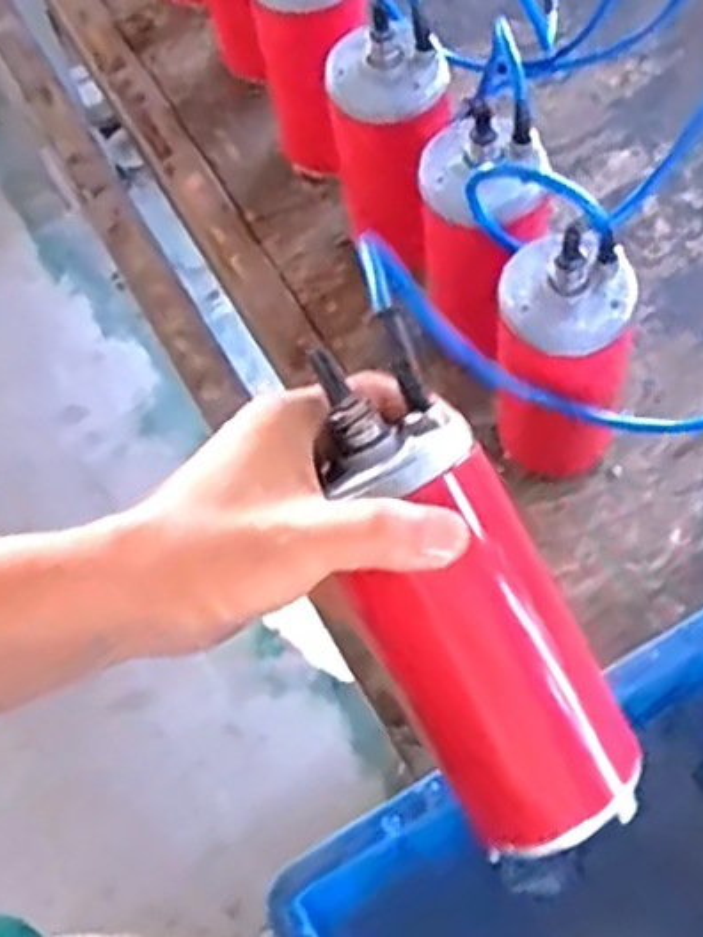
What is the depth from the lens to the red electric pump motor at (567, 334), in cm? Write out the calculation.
Opposite edges: (575, 221), (567, 477)
Physical size parallel to the image plane ≈ 15.4 cm
Apparent size = √((575 − 567)² + (477 − 221)²) = 256 px
Focal length ≈ 1090 px
Distance = focal length × physical size ÷ apparent size = 1090 × 15.4 ÷ 256 = 65.6 cm
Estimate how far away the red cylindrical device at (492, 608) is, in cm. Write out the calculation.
Opposite edges: (317, 347), (582, 842)
Physical size parallel to the image plane ≈ 22.7 cm
Apparent size = √((582 − 317)² + (842 − 347)²) = 561 px
Distance = focal length × physical size ÷ apparent size = 1090 × 22.7 ÷ 561 = 44.1 cm
